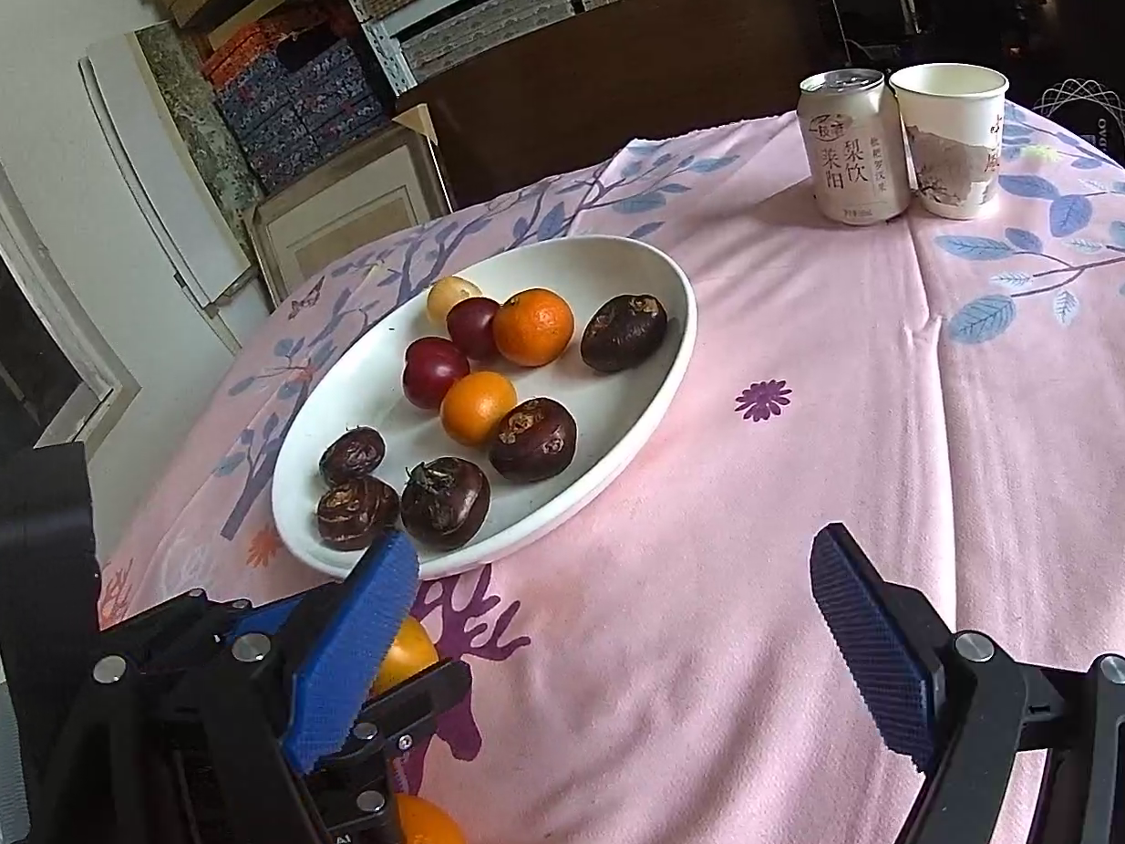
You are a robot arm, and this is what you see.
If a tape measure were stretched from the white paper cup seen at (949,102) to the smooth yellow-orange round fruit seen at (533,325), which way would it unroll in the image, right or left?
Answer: left
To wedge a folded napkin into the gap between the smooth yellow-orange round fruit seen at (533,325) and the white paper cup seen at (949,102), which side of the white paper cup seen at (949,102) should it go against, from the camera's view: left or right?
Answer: left
